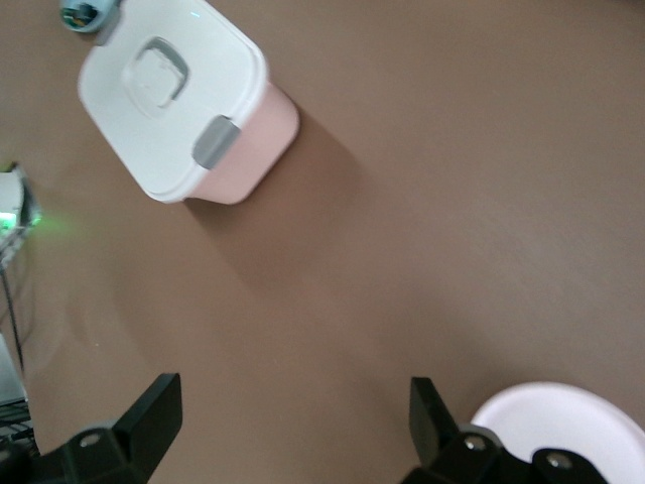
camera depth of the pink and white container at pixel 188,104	0.503 m
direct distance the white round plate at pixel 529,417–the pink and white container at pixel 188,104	0.551 m
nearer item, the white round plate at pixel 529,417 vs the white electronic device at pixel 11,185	the white round plate
